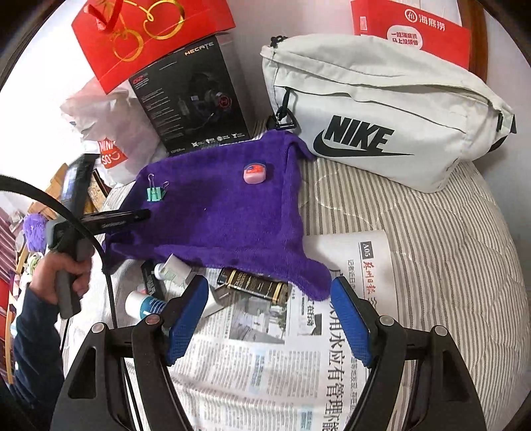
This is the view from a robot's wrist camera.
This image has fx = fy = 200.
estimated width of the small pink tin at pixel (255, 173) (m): 0.035
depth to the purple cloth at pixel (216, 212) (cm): 29.2
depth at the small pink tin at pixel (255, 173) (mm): 295
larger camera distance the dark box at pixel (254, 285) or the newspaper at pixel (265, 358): dark box
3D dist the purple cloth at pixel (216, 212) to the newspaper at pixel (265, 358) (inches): 8.1
